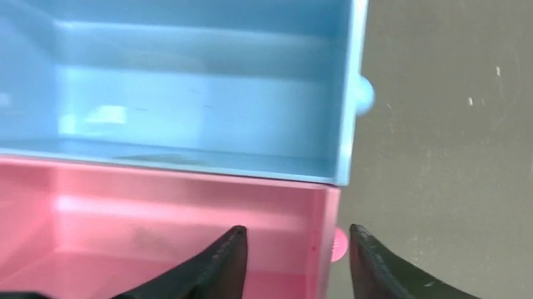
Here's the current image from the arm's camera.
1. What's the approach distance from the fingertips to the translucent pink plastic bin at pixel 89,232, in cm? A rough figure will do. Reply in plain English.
Counting only the direction the gripper points, the translucent pink plastic bin at pixel 89,232 is ahead of the jaw tips by 4 cm.
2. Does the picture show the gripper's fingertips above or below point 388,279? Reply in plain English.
The gripper's fingertips appear above point 388,279 in the picture.
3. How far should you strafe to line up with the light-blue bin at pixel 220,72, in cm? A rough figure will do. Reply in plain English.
I need to move sideways to line up with the light-blue bin at pixel 220,72, and the move is 4 cm to the left.
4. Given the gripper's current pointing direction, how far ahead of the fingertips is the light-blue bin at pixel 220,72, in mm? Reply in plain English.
Along where the gripper points, the separation between its tips and the light-blue bin at pixel 220,72 is 98 mm.
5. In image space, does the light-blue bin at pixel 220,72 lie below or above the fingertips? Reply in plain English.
The light-blue bin at pixel 220,72 appears above the fingertips in the image.
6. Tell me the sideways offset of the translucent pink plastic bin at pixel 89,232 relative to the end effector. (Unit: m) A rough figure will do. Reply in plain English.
The horizontal offset in the image from the tool tip to the translucent pink plastic bin at pixel 89,232 is 0.13 m to the left.
